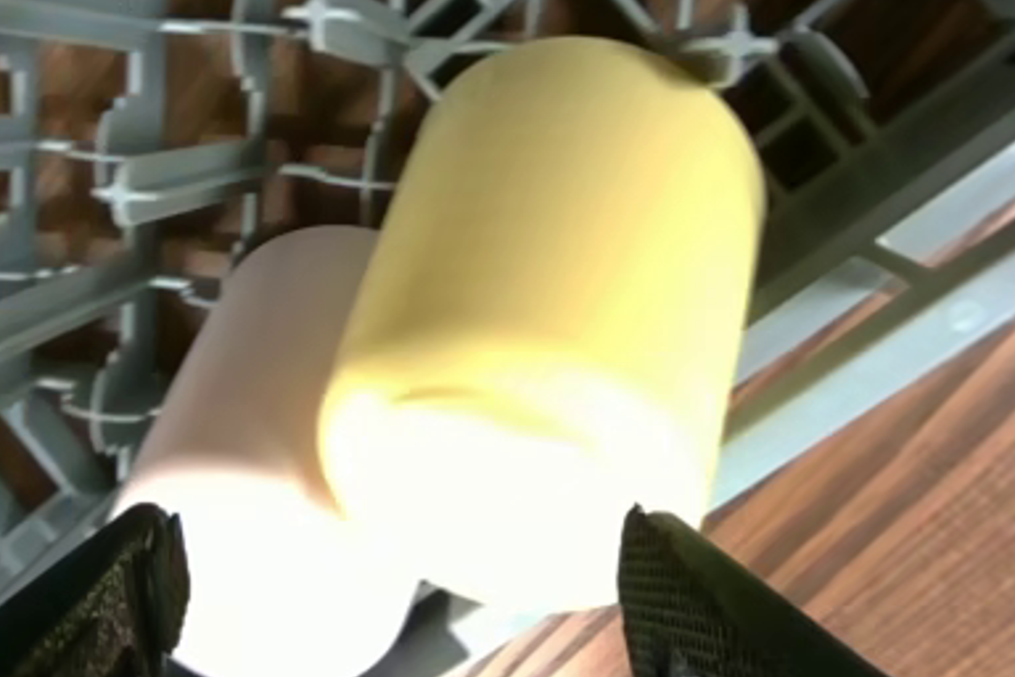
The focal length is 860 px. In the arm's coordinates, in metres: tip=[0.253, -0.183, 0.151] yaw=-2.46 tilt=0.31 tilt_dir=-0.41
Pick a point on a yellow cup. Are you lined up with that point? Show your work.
Yellow cup: at (524, 408)
Spot straight below the gripper: (437, 425)
Gap right in the image ≈ 0.013 m
Gap up in the image ≈ 0.004 m
Image right, in the arm's axes = (cos(yaw), sin(yaw)) = (cos(-2.46), sin(-2.46)) = (-0.777, -0.630)
Image up, in the arm's axes = (-sin(yaw), cos(yaw)) = (0.630, -0.777)
Move = gap right * image right + gap up * image up = 0.013 * (-0.777, -0.630) + 0.004 * (0.630, -0.777) = (-0.008, -0.011) m
New position = tip + move = (0.253, -0.183) + (-0.008, -0.011) = (0.245, -0.194) m
Length of the move = sqrt((-0.008)^2 + (-0.011)^2) = 0.014 m
Lined up (within 0.02 m)? 0.014 < 0.02, so yes
